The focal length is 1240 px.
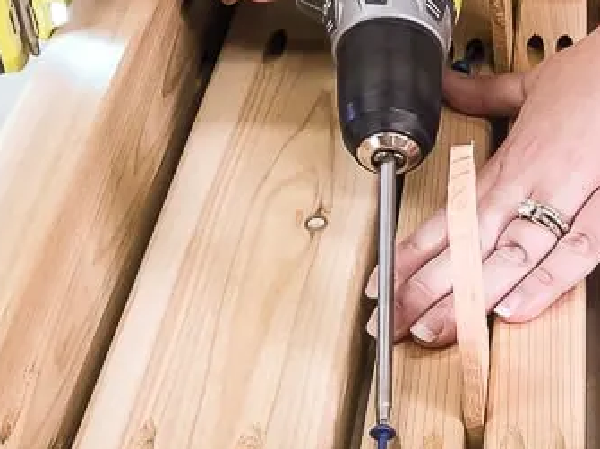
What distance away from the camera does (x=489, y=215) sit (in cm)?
70

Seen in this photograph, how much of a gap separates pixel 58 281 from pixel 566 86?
0.31m

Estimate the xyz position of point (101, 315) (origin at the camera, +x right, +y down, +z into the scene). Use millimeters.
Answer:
(-112, 52, 721)

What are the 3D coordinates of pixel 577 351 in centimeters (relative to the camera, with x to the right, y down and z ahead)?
(15, 7, 65)

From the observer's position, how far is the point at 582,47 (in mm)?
738

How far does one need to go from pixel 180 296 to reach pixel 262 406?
10 centimetres

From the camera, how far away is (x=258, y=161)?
0.80 metres

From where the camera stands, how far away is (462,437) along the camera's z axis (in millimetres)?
618

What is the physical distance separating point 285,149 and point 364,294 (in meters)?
0.14

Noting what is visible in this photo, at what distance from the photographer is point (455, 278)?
1.89 ft

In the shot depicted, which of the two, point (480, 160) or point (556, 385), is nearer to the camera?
point (556, 385)

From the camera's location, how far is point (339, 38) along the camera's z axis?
0.76 meters

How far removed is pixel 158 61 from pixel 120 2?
45mm

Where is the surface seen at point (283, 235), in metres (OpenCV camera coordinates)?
(-0.01, 0.01, 0.74)

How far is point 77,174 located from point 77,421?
0.44 feet

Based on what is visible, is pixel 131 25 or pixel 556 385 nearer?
pixel 556 385

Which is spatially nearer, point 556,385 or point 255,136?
point 556,385

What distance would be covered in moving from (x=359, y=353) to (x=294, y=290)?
53 mm

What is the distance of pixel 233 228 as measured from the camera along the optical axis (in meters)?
0.75

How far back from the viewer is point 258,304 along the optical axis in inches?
27.5

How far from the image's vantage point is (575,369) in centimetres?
64
